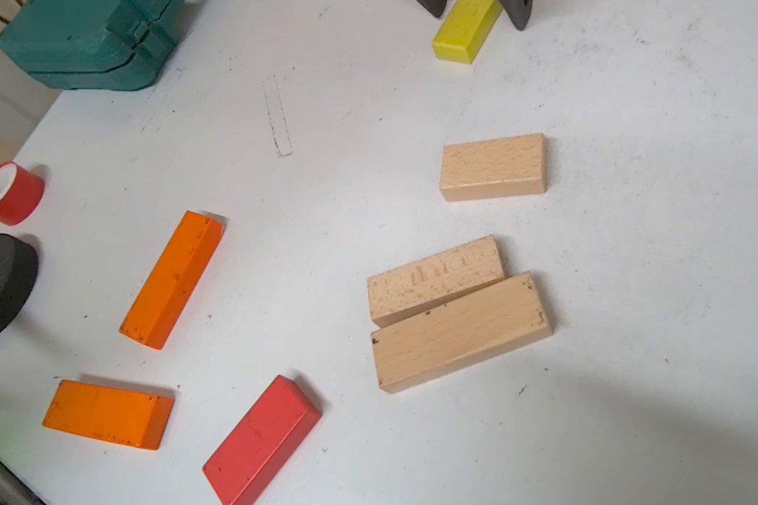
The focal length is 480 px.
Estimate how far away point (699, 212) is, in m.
0.240
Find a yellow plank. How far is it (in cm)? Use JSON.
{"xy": [475, 11], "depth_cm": 33.8}
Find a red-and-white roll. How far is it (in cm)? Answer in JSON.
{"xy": [11, 189], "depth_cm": 43.7}
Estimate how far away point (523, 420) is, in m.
0.227
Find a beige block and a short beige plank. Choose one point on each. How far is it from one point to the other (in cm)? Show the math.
Beige block: at (484, 168), depth ≈ 27.7 cm
Short beige plank: at (489, 322), depth ≈ 23.8 cm
Difference across the image ≈ 7.9 cm
Depth difference = 27.7 - 23.8 = 3.9 cm
Total distance = sqrt(difference across the image^2 + depth difference^2) = sqrt(7.9^2 + 3.9^2) = 8.8 cm
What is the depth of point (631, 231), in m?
0.248
